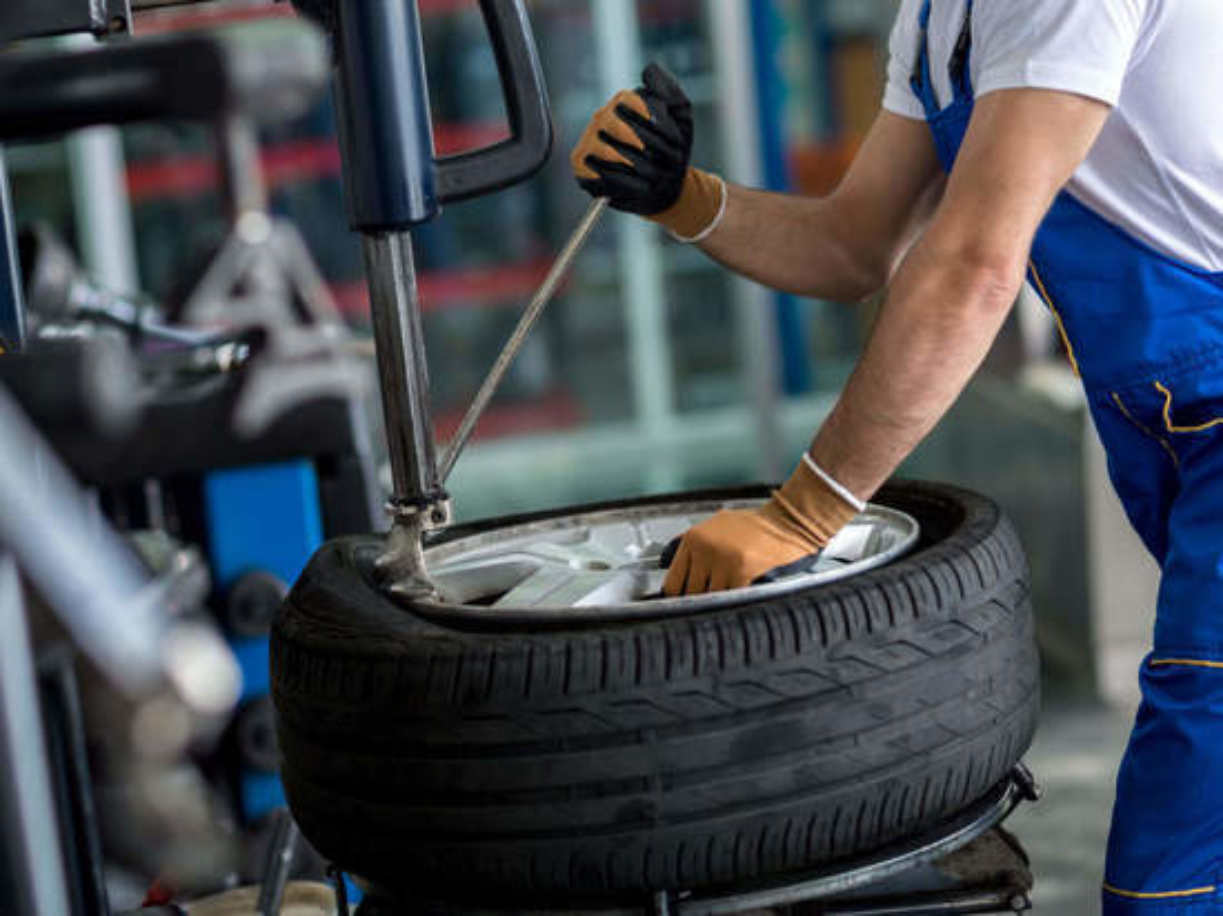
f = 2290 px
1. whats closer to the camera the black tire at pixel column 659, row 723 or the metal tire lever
the black tire
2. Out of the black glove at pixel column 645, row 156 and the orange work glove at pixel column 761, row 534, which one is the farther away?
the black glove
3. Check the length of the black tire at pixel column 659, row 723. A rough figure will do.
0.5 meters
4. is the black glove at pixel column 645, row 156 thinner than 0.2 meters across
yes
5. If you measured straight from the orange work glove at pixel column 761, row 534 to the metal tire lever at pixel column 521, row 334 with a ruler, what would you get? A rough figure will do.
0.3 meters
